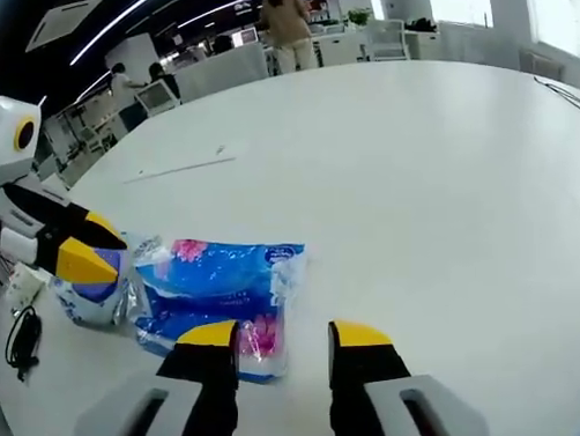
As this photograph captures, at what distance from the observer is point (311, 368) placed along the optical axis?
129 millimetres

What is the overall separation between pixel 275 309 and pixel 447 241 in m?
0.14

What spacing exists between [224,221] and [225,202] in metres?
0.03

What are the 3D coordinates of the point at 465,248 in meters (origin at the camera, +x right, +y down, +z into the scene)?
(0.139, 0.025, 0.156)

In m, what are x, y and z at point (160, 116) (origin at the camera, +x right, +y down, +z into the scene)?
(-0.582, -0.458, 0.917)

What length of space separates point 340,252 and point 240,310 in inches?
3.46

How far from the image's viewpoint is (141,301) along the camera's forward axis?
16.8 centimetres

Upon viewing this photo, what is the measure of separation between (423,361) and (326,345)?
0.06m

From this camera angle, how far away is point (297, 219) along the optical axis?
0.23 metres

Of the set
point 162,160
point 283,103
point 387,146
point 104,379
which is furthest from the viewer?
point 283,103

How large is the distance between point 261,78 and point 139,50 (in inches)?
204.74

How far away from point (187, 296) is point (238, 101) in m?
0.62

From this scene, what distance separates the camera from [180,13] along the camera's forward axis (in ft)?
11.53

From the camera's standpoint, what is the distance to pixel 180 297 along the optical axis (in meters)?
0.16

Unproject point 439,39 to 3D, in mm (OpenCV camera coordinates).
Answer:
(1805, -2071, 1875)

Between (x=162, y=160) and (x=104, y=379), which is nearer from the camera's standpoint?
(x=104, y=379)

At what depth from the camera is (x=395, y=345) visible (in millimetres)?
126

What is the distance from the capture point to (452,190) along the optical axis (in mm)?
202

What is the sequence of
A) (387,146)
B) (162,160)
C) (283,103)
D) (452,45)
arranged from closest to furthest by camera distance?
(387,146)
(162,160)
(283,103)
(452,45)

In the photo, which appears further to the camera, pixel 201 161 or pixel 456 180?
pixel 201 161

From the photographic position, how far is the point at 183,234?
0.25 m

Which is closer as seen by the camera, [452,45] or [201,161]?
[201,161]

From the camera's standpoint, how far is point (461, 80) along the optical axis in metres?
0.44
